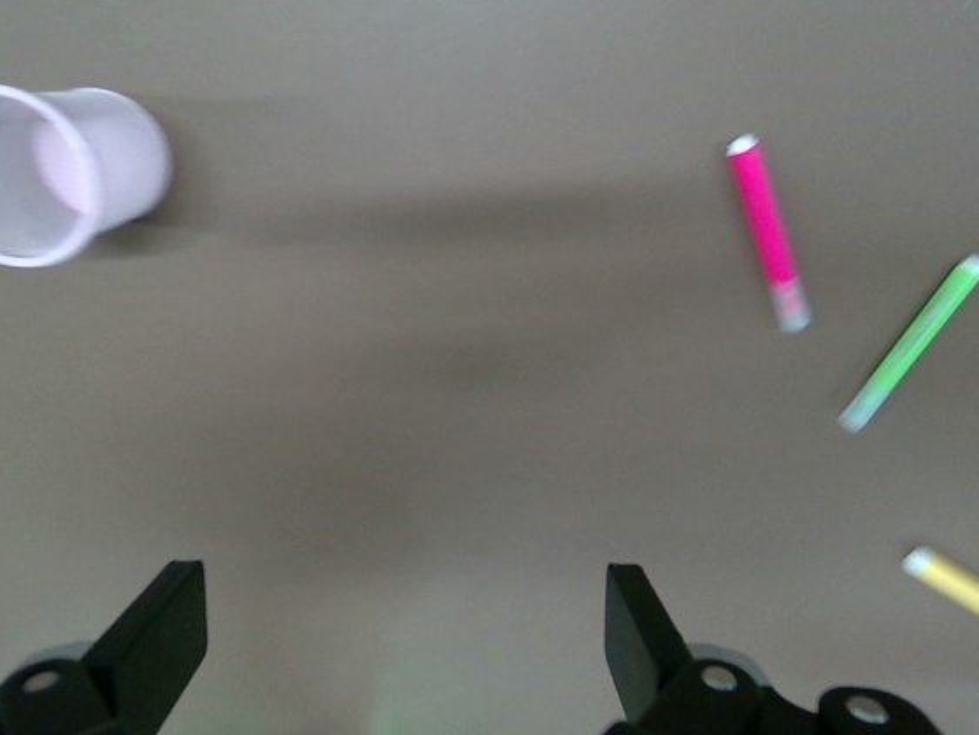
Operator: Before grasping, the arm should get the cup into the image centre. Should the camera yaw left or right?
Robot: left
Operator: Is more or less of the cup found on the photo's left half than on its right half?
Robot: more
